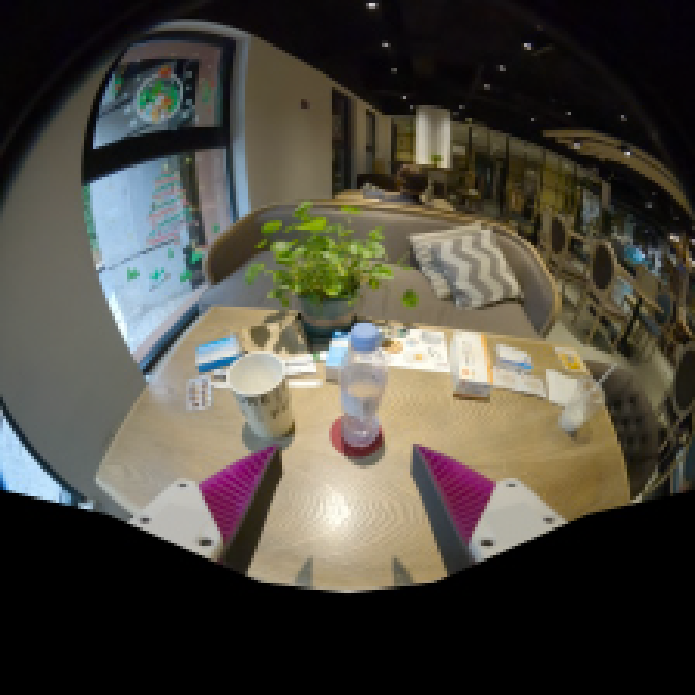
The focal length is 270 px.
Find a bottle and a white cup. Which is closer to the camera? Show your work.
Bottle: at (364, 373), depth ≈ 31.8 cm
White cup: at (255, 380), depth ≈ 42.7 cm
Comparison: 31.8 < 42.7
Answer: bottle
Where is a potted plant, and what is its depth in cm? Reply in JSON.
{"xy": [327, 268], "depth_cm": 52.5}
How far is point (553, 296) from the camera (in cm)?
96.6
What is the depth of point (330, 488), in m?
0.371
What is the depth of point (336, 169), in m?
3.554
